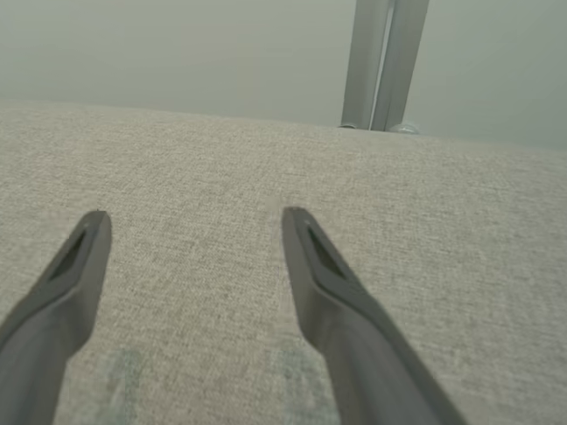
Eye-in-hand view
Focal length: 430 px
As the crow flies, the surface at 227,156 to the surface at 540,66 is 0.427m.
The surface at 409,237 has a depth from the camera of 0.181m.
Looking through the camera, the surface at 374,418 is about 0.069m away.
Looking through the camera, the surface at 227,156 is about 0.233m away.
Out of the surface at 490,30 and the surface at 198,275, closest to the camera is the surface at 198,275.
The z-distance from the camera to the surface at 540,66 is 0.514m.
Straight-line distance, the surface at 198,275 to the surface at 409,237: 0.083m.
